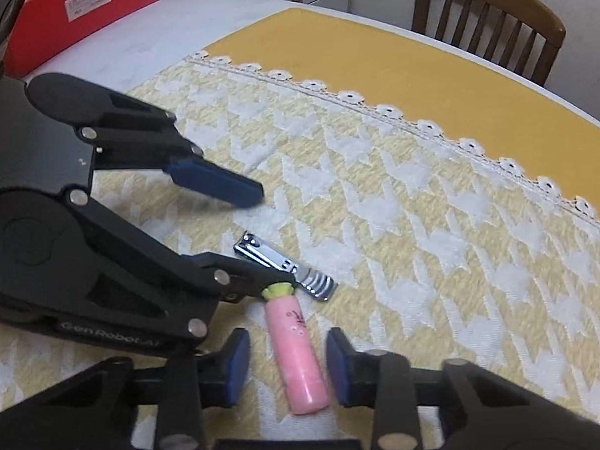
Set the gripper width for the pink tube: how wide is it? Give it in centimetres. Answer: about 1.7 cm
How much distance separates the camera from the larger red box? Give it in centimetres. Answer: about 41.5 cm
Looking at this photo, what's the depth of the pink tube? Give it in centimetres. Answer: about 15.7 cm
